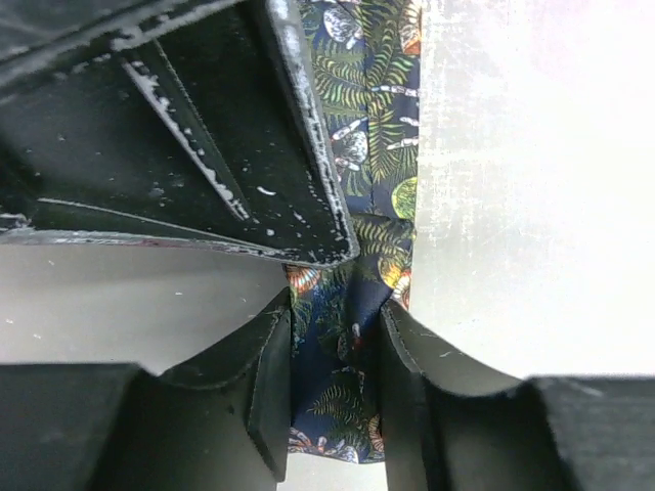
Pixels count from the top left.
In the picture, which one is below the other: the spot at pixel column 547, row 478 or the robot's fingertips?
The spot at pixel column 547, row 478.
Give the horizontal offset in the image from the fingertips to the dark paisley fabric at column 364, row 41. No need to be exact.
Right by 1 cm.
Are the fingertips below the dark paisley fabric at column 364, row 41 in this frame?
Yes.
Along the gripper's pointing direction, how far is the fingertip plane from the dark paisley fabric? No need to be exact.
~5 cm.
